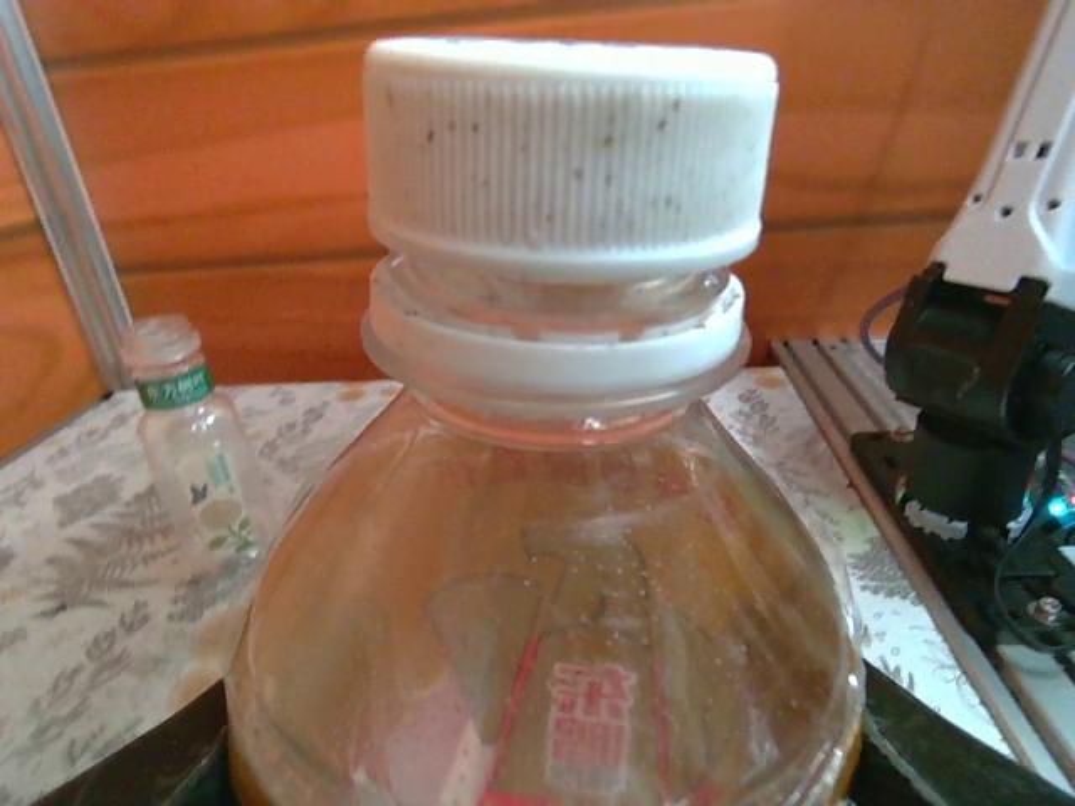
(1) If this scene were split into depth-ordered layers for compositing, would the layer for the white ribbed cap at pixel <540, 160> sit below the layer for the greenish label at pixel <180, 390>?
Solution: No.
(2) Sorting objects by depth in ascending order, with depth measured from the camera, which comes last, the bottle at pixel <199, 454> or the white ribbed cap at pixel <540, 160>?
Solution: The bottle.
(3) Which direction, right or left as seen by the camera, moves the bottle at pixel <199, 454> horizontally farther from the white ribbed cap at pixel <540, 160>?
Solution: Left.
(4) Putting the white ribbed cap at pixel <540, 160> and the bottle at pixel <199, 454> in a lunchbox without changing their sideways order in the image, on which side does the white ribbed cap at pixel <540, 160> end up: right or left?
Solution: Right.
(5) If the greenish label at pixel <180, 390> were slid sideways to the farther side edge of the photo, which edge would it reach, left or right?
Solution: Right.
